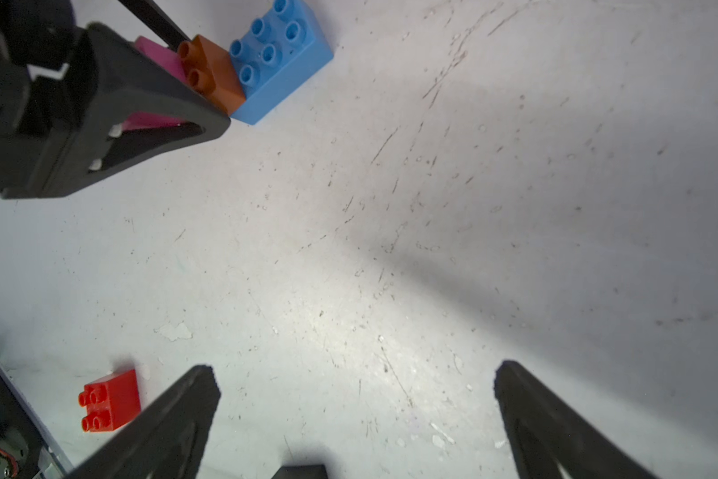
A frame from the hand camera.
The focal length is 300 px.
Sliding the lego @ x=110, y=396 away from the blue brick @ x=283, y=51? Push it left or right, as the camera sees it?

Left.

Does the blue brick @ x=283, y=51 sit sideways between the lego @ x=110, y=396 and the image's left edge?

No.

With y measured downward from the top of the image, whose center has the higher y number, the blue brick @ x=283, y=51 or the lego @ x=110, y=396?

The lego.

